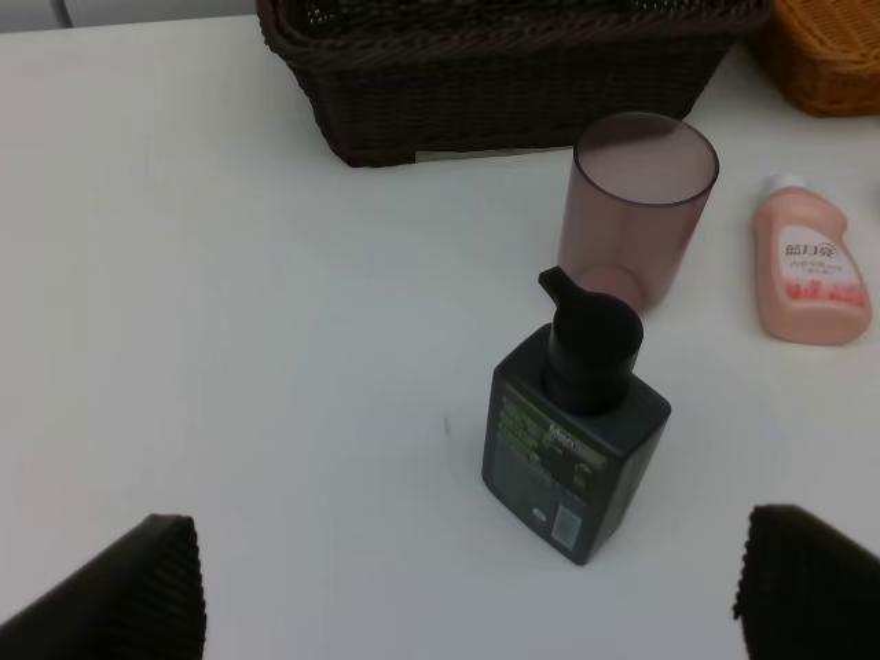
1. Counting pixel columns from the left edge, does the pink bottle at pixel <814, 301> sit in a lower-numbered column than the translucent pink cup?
no
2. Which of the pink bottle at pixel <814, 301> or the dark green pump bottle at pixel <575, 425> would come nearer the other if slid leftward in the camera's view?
the pink bottle
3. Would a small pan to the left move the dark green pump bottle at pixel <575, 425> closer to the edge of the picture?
yes
